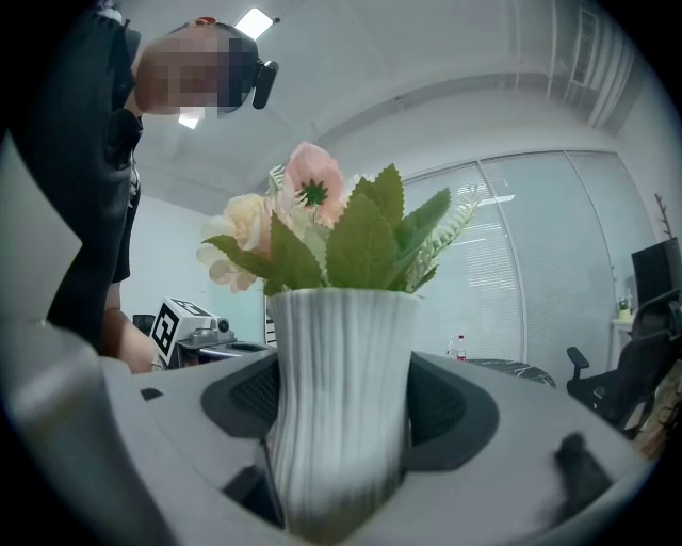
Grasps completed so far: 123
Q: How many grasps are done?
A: 123 grasps
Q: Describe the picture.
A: A fisheye view of an office shows a white vase of pink and cream flowers up close, with a person in dark clothes on the left and a black office chair on the right.
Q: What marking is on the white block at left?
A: A black-and-white square marker
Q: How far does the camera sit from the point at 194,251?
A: 1.87 m
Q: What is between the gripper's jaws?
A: A white ribbed vase with flowers is between the gripper's jaws.
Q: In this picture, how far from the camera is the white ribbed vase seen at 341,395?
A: 0.06 m
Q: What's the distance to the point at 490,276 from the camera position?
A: 1.00 m
